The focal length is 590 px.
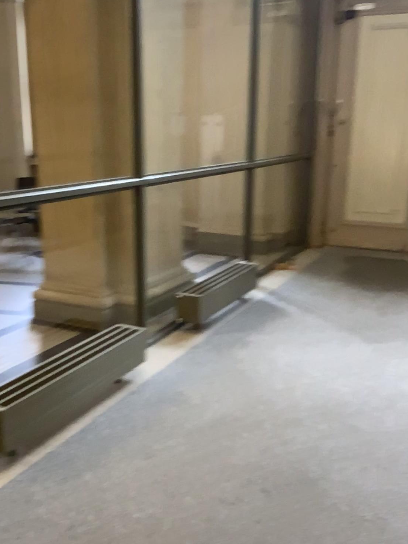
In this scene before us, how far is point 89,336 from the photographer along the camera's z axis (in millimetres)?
3587

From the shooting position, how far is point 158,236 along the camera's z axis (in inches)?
194

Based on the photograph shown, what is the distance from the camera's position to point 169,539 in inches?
85.3

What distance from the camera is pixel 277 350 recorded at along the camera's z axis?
4.07 m

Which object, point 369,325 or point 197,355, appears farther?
point 369,325

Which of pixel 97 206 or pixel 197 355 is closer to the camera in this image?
pixel 197 355

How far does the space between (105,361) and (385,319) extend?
2.47 meters

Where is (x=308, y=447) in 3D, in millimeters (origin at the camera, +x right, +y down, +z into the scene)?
(495, 833, 2815)

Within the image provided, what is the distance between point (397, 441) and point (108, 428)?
1417mm

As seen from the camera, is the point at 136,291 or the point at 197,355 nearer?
the point at 197,355

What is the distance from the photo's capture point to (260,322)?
183 inches

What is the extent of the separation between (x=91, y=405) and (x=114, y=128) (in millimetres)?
2119

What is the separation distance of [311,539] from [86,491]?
0.93 m

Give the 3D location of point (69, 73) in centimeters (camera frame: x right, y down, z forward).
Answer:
(-94, -140, 420)

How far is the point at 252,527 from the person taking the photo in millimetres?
2236

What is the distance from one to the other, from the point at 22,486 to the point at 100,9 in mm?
3197

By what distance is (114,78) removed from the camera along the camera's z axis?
4273 mm

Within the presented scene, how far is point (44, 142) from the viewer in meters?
4.40

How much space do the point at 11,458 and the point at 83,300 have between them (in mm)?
1998

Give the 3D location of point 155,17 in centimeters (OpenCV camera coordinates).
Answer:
(-37, -193, 455)

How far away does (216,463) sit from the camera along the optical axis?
8.71ft
